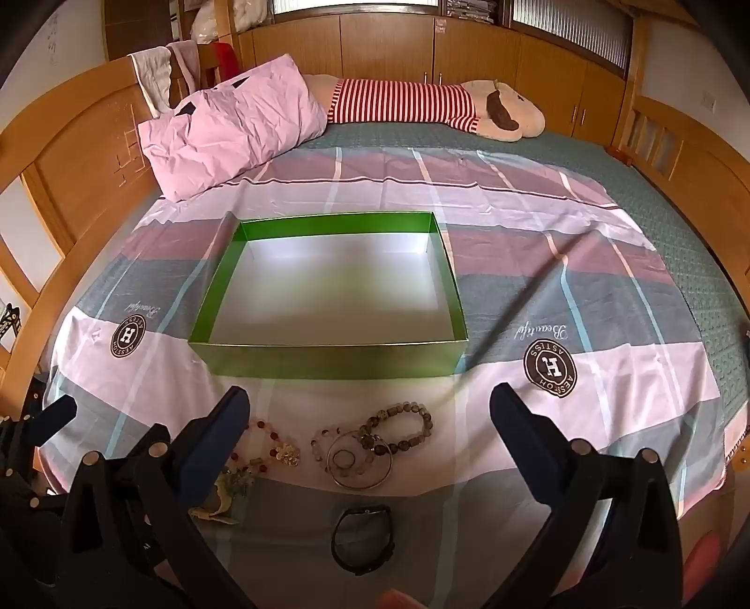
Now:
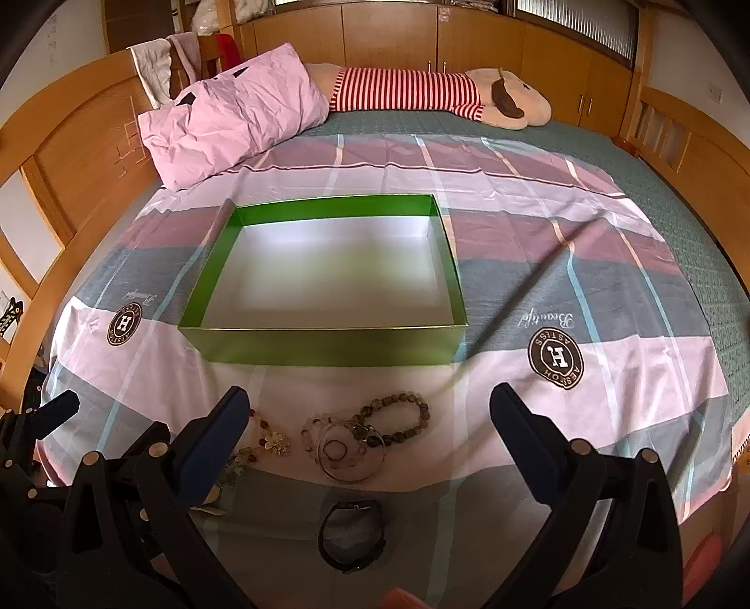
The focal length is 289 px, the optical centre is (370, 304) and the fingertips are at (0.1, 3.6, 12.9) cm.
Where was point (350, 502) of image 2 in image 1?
[360, 507]
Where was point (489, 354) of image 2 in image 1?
[487, 366]
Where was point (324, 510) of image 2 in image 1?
[335, 516]
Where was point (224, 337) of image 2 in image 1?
[231, 352]
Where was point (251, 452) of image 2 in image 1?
[261, 463]
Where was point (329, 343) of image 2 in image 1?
[336, 357]
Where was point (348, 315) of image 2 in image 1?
[351, 330]
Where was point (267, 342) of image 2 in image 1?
[275, 357]
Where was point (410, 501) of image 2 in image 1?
[417, 505]
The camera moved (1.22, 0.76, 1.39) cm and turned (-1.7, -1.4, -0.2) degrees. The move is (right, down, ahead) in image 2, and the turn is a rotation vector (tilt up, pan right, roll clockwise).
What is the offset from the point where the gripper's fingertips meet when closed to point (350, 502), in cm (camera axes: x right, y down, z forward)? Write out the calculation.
Match in image 1: (360, 507)
Lens distortion: too large to triangulate
Depth ≈ 18.6 cm
Right of the camera ≈ -1.6 cm
Down from the camera ≈ 15.4 cm
Offset = (right, down, depth) - fingertips = (-1.6, 15.4, 18.6) - (0.1, 3.6, 12.9) = (-1.7, 11.8, 5.7) cm
Between the fingers? no
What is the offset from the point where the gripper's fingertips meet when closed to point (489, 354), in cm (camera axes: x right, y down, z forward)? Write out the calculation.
Match in image 1: (487, 366)
Lens distortion: small
Corrected for the turn = (487, 366) rotated by (1.7, 1.4, 0.2) degrees = (494, 358)
Disparity in x = 494 - 489 = 5 px, too small to triangulate
Depth ≈ 27.6 cm
Right of the camera ≈ 12.1 cm
Down from the camera ≈ 5.2 cm
Offset = (right, down, depth) - fingertips = (12.1, 5.2, 27.6) - (0.1, 3.6, 12.9) = (12.0, 1.6, 14.7) cm
Between the fingers? no
